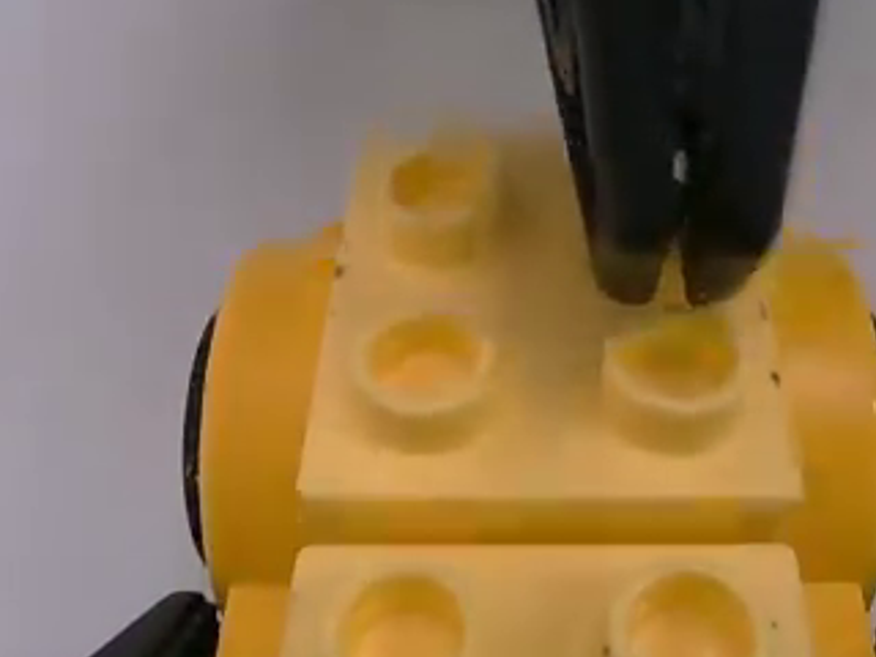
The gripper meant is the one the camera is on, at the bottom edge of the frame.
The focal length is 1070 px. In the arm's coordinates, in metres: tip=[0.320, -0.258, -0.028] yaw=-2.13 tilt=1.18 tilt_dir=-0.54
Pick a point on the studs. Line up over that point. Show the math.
Studs: pixel (422, 373)
Going straight down, the gripper lands at: (549, 647)
Offset right in the picture ≈ -0.008 m
Offset up in the picture ≈ 0.007 m
Picture right, in the arm's axes = (cos(yaw), sin(yaw)) = (cos(-2.13), sin(-2.13)) = (-0.531, -0.848)
Picture up, in the arm's axes = (-sin(yaw), cos(yaw)) = (0.848, -0.531)
Move = offset right × picture right + offset up × picture up = -0.008 × (-0.531, -0.848) + 0.007 × (0.848, -0.531) = (0.010, 0.003) m
Goal = tip + move = (0.320, -0.258) + (0.010, 0.003) = (0.330, -0.255) m
Length of the move = √(0.010² + 0.003²) = 0.010 m
Lined up to begin with (within 0.02 m)? 0.010 < 0.02, so yes
